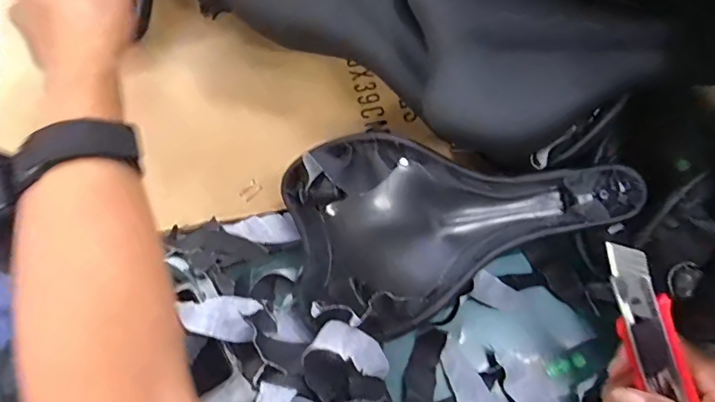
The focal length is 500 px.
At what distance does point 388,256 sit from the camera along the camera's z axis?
35.2cm

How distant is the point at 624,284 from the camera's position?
29.4 centimetres

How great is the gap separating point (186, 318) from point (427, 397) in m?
0.175

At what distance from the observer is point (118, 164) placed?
0.875 ft

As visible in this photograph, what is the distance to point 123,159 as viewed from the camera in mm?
275

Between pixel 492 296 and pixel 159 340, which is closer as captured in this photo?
pixel 159 340

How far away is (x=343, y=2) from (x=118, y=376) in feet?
0.916

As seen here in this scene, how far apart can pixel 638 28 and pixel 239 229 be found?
1.007 ft

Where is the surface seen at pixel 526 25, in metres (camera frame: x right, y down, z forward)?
(0.110, -0.114, 0.324)

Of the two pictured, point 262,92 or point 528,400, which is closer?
point 528,400

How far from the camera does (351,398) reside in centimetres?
33.8

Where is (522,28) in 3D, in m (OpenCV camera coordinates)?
(0.108, -0.112, 0.324)

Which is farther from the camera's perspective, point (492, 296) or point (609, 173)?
point (492, 296)

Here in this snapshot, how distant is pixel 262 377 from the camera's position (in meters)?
0.330

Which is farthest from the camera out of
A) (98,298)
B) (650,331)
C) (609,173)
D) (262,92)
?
(262,92)

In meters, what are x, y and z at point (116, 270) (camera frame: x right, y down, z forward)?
(-0.112, 0.032, 0.232)

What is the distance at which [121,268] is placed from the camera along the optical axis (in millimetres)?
235

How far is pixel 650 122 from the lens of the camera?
374 mm

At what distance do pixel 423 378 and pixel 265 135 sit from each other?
0.226 meters

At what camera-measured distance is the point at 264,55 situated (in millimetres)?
426

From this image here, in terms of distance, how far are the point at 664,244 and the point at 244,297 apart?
11.29 inches

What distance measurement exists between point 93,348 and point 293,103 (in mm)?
263

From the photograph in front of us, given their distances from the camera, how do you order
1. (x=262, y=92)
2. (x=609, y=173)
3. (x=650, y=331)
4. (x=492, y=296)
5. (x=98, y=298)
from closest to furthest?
(x=98, y=298) → (x=650, y=331) → (x=609, y=173) → (x=492, y=296) → (x=262, y=92)
